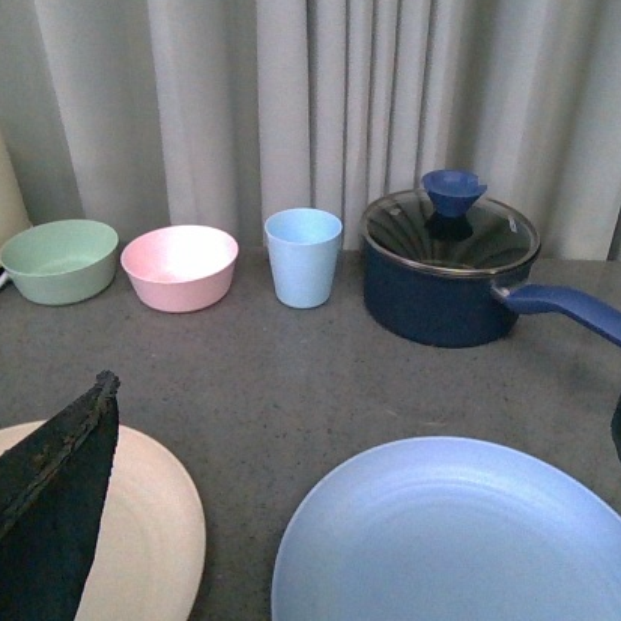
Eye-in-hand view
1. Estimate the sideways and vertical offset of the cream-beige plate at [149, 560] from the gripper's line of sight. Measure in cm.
About 10.6 centimetres to the left and 26.2 centimetres down.
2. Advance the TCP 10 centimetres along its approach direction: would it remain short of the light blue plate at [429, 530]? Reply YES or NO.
YES
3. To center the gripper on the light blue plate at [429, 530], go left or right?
It's right for the light blue plate at [429, 530].
